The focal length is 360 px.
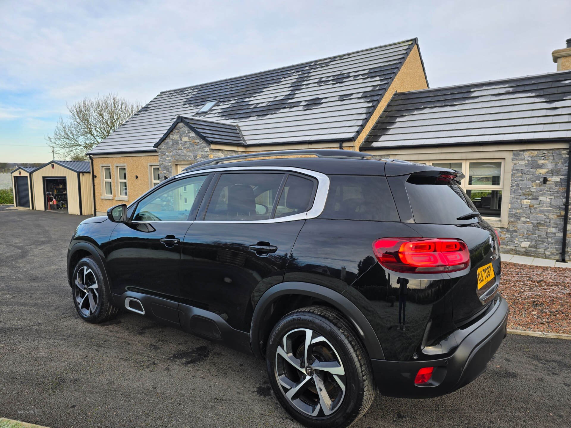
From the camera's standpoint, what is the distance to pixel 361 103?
12.1 meters

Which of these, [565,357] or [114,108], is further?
[114,108]

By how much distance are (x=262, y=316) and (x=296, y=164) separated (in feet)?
3.92

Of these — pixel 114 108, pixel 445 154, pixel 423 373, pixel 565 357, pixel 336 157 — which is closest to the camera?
pixel 423 373

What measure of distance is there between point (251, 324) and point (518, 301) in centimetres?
458

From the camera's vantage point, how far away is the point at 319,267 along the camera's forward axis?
2393mm

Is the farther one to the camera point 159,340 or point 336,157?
point 159,340

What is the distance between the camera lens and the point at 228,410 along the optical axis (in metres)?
2.68

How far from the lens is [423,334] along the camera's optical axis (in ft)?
6.98

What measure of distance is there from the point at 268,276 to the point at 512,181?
8.82 meters

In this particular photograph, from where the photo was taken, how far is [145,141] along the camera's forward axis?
17.1 meters

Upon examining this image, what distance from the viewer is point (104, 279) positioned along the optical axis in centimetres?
400

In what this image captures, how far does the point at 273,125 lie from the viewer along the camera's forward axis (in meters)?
13.5

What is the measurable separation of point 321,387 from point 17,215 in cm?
2270

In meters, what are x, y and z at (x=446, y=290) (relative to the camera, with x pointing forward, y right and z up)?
(2.14, 0.95, -0.46)

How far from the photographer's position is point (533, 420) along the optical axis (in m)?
2.59

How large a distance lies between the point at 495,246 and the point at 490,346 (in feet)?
2.56

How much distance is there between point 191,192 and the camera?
10.8 feet

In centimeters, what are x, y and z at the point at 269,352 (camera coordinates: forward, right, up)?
(265, -11, -101)

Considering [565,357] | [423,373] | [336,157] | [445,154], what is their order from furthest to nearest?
[445,154]
[565,357]
[336,157]
[423,373]

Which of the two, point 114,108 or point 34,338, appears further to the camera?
point 114,108

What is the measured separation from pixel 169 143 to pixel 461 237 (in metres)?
11.8

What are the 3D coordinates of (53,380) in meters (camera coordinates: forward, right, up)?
(3.04, -1.95, -1.40)
